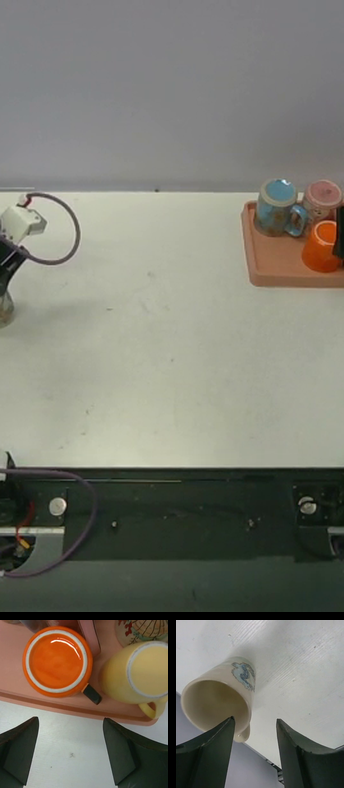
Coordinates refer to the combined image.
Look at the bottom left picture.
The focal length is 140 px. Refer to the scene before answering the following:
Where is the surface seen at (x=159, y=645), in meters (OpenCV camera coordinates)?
(0.073, -0.056, 0.138)

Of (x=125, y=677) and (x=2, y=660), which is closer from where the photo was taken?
(x=125, y=677)

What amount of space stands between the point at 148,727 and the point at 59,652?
21.9 centimetres

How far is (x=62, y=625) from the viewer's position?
167 millimetres

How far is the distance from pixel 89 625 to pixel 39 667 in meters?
0.073

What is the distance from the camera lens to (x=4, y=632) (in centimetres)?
22.6

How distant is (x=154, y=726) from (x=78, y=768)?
172mm

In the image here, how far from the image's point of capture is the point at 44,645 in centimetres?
15.2

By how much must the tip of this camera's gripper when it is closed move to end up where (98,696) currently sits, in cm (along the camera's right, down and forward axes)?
(3.3, -2.9, 3.8)

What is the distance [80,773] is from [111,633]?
27.3 centimetres

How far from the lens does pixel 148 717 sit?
24.3 cm

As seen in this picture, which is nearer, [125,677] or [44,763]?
[125,677]

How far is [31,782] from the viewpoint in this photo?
0.927 feet

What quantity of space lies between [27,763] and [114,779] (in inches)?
2.90

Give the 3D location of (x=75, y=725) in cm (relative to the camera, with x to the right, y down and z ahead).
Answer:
(-1.6, 4.1, 26.8)

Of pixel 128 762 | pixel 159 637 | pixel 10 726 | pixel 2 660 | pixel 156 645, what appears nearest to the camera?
pixel 128 762

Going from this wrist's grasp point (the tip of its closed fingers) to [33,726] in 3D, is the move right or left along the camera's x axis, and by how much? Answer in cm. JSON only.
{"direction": "left", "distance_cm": 3.4}

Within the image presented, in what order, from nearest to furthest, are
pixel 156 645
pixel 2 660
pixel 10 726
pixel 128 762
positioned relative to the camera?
pixel 128 762 < pixel 156 645 < pixel 2 660 < pixel 10 726

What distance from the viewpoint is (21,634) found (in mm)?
227

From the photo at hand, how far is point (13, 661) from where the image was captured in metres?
0.233

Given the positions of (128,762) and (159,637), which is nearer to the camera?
(128,762)

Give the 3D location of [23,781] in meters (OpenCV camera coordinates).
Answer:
(-0.047, 0.060, 0.103)

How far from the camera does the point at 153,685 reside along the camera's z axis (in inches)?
5.56

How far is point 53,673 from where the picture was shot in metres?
0.156

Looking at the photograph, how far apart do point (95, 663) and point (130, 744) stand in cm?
18.0

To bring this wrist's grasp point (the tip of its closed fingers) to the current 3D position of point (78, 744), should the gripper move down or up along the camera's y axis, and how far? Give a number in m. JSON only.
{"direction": "down", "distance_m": 0.063}

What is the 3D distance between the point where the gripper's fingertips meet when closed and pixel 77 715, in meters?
0.082
